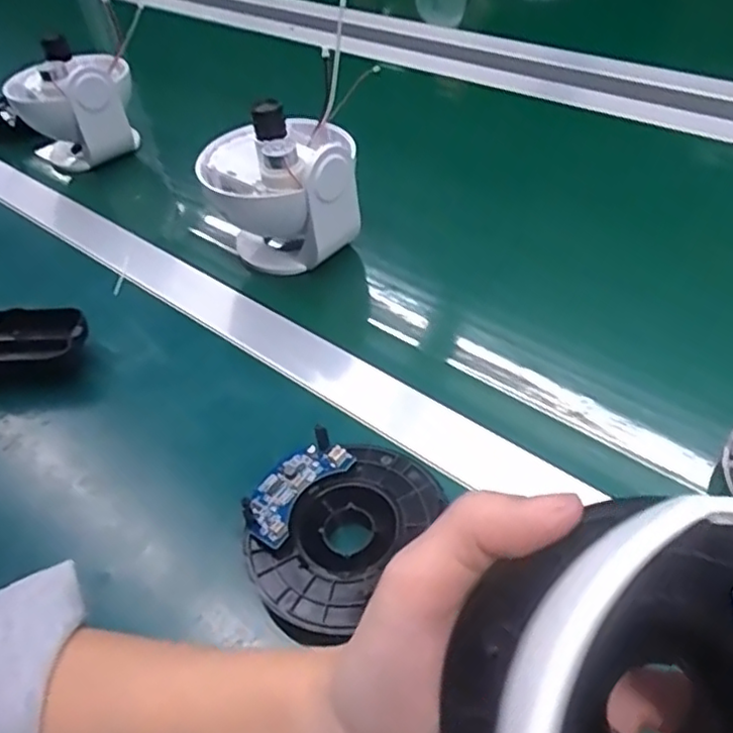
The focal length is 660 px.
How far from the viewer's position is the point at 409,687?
166 mm

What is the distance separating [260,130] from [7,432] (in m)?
0.267

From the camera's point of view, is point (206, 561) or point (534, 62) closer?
point (206, 561)

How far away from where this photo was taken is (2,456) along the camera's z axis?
1.344 feet

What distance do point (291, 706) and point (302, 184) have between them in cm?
34.7

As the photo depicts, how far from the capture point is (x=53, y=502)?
0.383m

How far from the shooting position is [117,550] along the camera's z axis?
0.353 metres

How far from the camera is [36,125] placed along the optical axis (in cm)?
66.2

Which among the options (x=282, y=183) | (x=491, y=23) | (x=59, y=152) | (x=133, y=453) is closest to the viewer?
(x=133, y=453)

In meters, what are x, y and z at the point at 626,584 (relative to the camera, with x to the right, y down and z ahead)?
(0.046, 0.038, 0.116)

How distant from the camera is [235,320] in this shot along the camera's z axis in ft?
1.942

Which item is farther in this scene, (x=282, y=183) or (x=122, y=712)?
(x=282, y=183)

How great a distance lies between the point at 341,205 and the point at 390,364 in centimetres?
18.1

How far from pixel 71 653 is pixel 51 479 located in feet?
0.621

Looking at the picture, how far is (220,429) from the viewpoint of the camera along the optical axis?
1.342 feet

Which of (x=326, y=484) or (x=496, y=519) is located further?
(x=326, y=484)

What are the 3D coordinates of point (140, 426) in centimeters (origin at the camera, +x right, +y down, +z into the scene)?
(-14.2, 3.8, 41.5)

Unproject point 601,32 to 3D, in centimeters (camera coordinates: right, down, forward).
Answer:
(48.3, -68.7, 136.0)

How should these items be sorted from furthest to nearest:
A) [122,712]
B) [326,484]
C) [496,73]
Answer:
[496,73]
[326,484]
[122,712]

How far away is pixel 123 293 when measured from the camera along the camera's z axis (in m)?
0.518

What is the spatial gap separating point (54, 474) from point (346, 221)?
266 mm

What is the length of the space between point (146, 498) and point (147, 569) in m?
0.045

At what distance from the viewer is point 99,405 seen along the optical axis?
437 mm
